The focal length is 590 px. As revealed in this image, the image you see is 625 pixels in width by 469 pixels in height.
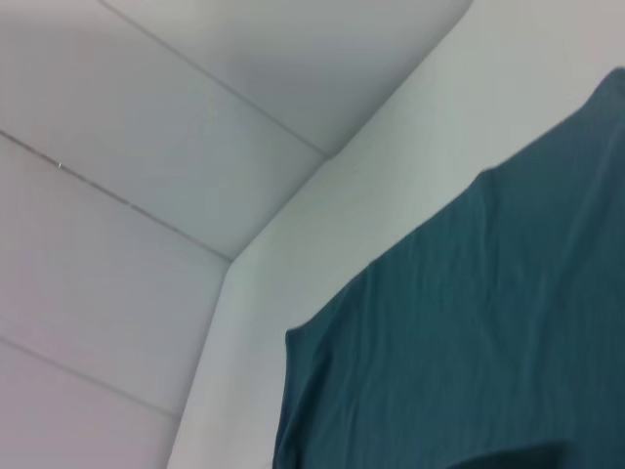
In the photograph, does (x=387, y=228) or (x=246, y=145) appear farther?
(x=246, y=145)

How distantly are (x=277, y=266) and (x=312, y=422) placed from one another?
1.391 ft

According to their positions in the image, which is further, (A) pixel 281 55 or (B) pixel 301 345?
(A) pixel 281 55

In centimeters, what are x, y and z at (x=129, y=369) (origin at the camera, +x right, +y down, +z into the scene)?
(-34.9, 24.6, 110.3)

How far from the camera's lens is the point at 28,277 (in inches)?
42.21

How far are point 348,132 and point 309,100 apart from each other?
9.0 cm

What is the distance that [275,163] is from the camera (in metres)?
1.139

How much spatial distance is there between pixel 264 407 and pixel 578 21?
1.971ft

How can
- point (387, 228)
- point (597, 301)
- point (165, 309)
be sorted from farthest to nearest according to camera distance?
1. point (165, 309)
2. point (387, 228)
3. point (597, 301)

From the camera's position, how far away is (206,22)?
3.165 feet

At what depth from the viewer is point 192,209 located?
4.150ft

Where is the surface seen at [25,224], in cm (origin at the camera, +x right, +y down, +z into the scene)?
(-54.7, -2.4, 111.9)

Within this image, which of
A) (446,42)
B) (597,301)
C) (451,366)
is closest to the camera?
(597,301)

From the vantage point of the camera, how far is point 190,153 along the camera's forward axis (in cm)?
115.9

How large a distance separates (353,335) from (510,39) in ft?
1.310

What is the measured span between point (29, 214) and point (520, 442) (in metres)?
1.016

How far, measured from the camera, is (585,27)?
587 mm

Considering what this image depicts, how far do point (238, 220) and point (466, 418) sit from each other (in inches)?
34.54

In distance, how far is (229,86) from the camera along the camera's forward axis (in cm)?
103.7

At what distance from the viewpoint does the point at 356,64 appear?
3.169ft

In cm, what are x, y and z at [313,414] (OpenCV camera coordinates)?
(-0.5, 20.2, 67.7)

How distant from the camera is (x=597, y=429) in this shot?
354mm
